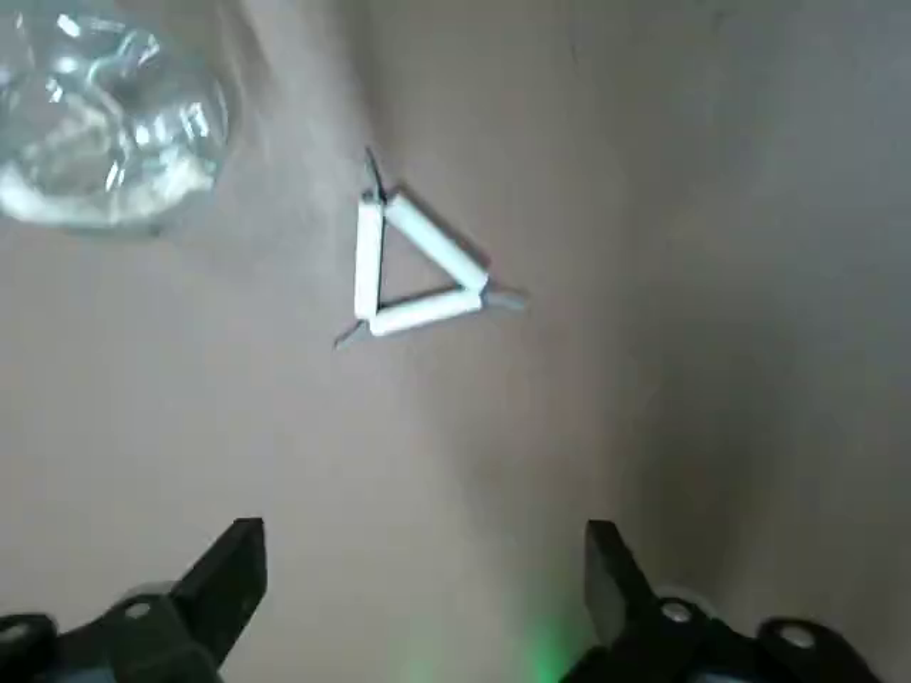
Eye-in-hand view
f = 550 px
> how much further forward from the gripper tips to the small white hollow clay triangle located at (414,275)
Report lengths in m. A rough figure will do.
roughly 0.12 m
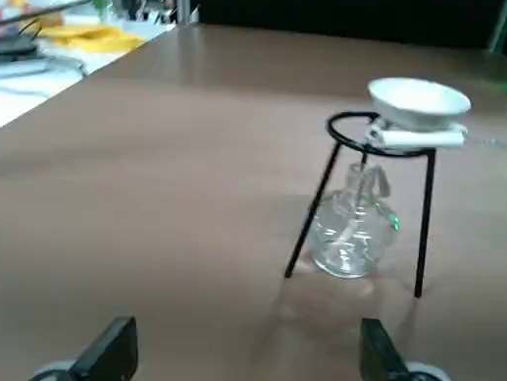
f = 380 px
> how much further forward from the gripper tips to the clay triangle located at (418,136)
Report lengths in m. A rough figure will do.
roughly 0.11 m
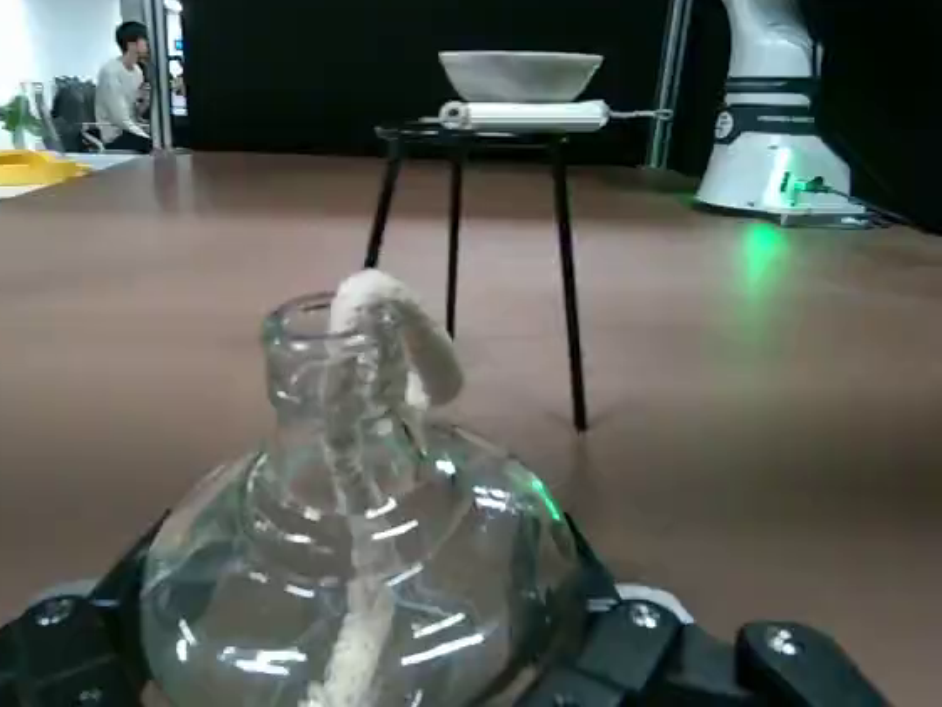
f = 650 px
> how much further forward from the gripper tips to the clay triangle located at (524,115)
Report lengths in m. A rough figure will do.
roughly 0.11 m
